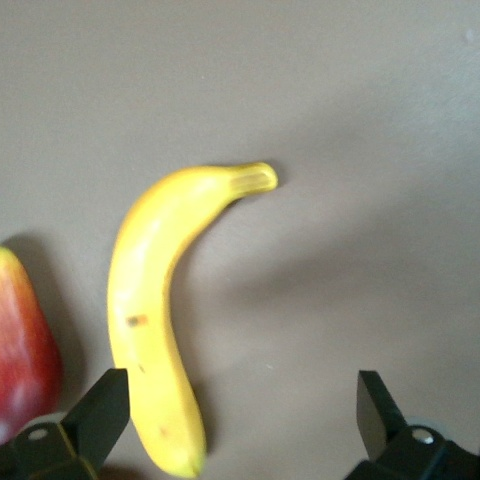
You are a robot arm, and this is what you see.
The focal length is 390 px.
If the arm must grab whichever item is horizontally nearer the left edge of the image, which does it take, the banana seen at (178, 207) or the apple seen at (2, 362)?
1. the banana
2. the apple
2
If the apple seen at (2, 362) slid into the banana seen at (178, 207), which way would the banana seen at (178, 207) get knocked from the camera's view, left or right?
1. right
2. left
1
